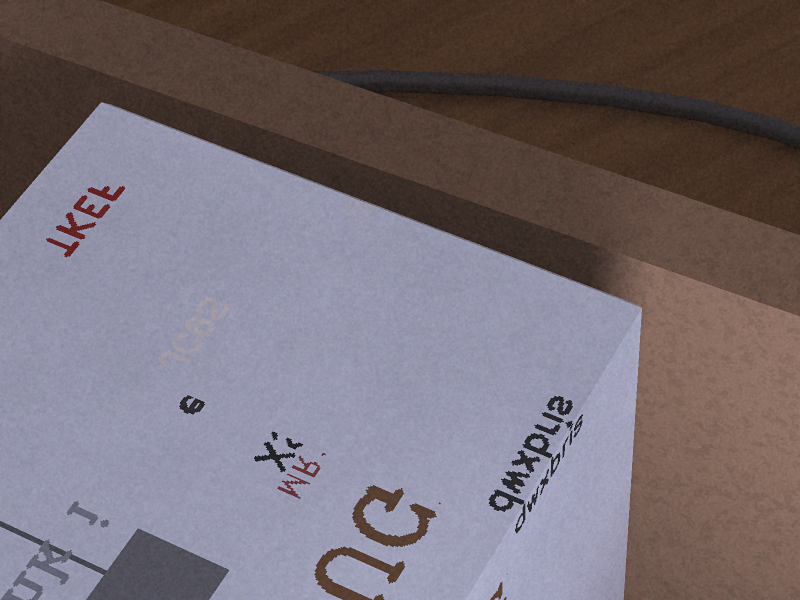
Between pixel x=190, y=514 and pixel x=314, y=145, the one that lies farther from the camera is pixel x=314, y=145.
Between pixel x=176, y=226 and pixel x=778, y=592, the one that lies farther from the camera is pixel x=778, y=592.
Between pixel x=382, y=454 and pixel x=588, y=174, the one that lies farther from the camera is pixel x=588, y=174.
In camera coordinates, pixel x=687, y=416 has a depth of 268 mm.
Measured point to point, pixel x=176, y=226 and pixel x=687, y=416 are 71 mm apart.
